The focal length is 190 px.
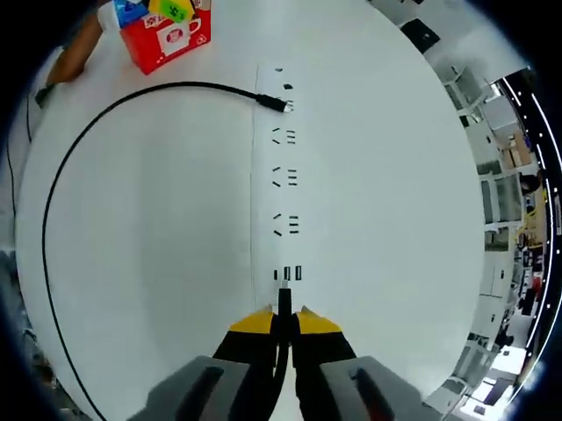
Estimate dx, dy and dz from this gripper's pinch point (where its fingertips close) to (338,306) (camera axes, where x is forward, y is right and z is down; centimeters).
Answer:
(3.9, 4.5, 3.0)

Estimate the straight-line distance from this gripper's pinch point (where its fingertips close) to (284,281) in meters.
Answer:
0.03

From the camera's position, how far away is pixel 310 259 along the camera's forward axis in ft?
0.54

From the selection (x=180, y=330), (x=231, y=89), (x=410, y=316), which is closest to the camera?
(x=180, y=330)

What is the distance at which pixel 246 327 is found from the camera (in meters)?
0.08

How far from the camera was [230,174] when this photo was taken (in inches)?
6.03

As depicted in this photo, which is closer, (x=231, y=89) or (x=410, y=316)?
(x=231, y=89)

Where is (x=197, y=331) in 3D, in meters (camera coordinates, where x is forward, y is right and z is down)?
(0.136, -0.079, 0.101)

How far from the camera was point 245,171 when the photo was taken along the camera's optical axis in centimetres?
15.6

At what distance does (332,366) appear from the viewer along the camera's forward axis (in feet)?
0.17

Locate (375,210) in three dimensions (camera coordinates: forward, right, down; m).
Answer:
(0.184, 0.101, -0.011)

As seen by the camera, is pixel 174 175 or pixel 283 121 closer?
pixel 174 175

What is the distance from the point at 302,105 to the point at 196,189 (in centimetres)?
14.2

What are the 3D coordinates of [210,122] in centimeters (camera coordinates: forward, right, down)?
(15.2, -7.0, -9.6)

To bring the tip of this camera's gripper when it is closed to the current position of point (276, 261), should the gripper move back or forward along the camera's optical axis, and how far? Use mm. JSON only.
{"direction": "forward", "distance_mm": 28}

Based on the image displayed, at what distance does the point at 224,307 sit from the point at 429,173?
0.33m

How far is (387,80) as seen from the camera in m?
0.22

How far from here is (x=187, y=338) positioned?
0.13 metres

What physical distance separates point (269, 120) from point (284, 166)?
5.2cm

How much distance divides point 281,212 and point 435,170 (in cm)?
27.9

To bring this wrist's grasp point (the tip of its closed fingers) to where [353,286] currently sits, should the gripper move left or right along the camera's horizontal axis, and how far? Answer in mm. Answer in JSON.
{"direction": "right", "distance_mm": 61}

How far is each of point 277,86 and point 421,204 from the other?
0.786ft

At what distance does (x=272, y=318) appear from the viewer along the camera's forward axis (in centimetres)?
9.4

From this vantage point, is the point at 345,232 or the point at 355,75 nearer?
the point at 345,232

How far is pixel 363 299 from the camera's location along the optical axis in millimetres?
174

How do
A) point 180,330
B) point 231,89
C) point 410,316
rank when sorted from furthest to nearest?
point 410,316 > point 231,89 > point 180,330

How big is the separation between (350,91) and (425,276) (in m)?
0.28
